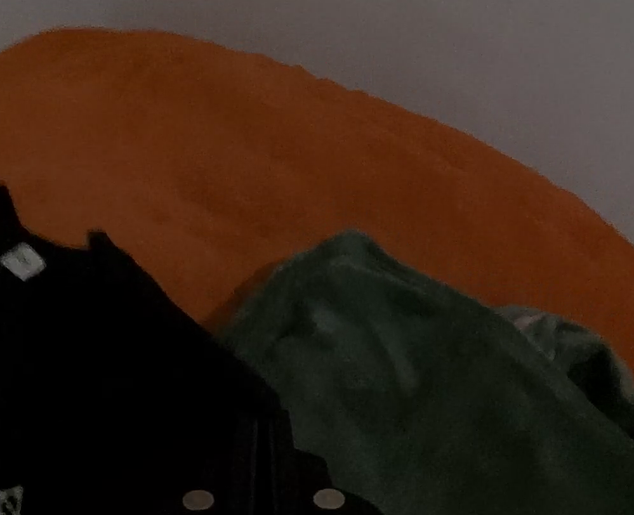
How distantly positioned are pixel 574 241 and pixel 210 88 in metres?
0.531

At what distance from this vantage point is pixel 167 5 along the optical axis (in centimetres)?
69.1

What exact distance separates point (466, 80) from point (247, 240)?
1.619 ft

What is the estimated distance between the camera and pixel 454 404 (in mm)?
216

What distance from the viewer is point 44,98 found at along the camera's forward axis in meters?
0.457

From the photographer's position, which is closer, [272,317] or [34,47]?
[272,317]

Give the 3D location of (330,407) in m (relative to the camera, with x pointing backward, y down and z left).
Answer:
(-0.201, 0.081, -0.009)

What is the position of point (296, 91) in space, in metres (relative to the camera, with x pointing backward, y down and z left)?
(-0.517, -0.237, 0.022)

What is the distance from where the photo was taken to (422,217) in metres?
0.400

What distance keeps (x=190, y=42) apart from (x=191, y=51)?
59 millimetres

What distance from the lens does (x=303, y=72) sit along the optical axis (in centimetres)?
57.9

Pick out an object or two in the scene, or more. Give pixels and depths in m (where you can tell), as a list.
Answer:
- orange cloth (202, 145): 0.412 m
- white neck label (21, 262)
- crumpled dark green garment (424, 399): 0.216 m

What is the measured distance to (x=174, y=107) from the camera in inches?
17.84

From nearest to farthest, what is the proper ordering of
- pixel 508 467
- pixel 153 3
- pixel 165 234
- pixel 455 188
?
pixel 508 467
pixel 165 234
pixel 455 188
pixel 153 3

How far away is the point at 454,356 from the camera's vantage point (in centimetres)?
23.5

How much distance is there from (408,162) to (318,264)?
26.7 centimetres

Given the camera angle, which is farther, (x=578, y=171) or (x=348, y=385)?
(x=578, y=171)

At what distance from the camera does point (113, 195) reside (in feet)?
1.137
